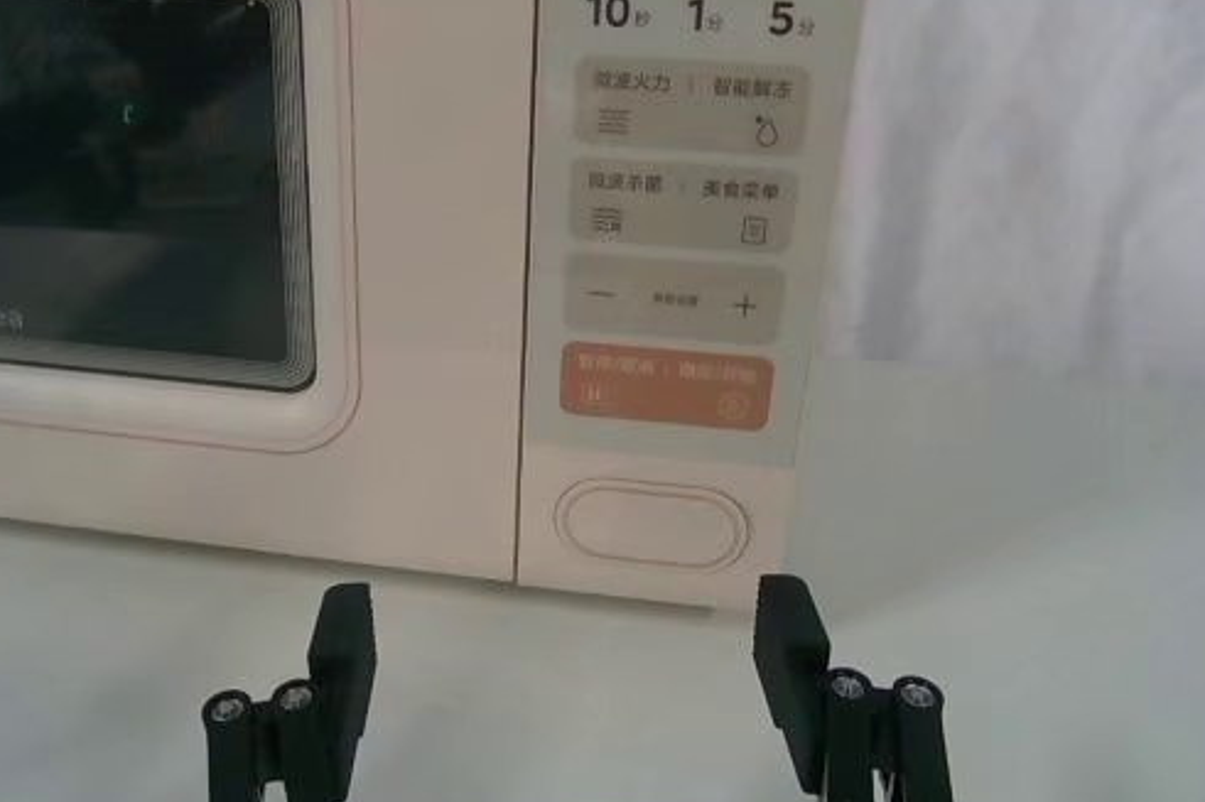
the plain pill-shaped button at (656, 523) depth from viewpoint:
0.289 m
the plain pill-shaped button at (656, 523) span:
0.058 m
